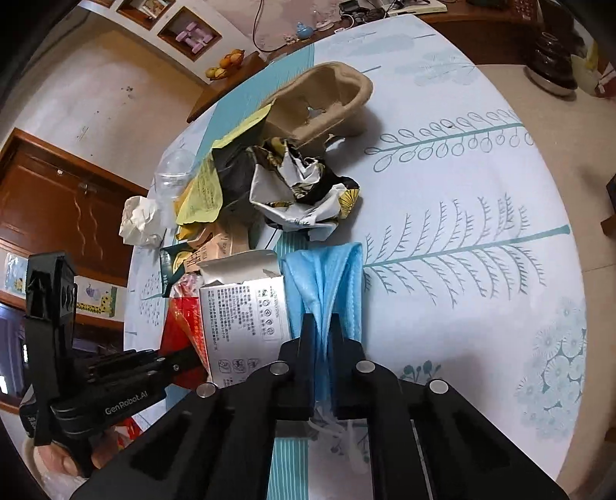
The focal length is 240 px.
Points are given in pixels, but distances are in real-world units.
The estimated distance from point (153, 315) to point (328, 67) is 40.6 cm.
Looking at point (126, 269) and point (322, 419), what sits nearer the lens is point (322, 419).
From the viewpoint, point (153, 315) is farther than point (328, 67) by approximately 12.5 cm.
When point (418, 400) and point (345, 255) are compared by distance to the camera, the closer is point (418, 400).
